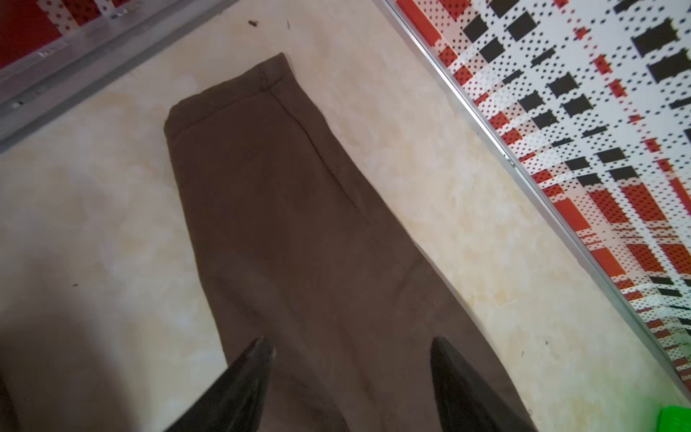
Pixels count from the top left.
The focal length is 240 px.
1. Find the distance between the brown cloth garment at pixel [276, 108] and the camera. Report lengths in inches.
around 7.8in
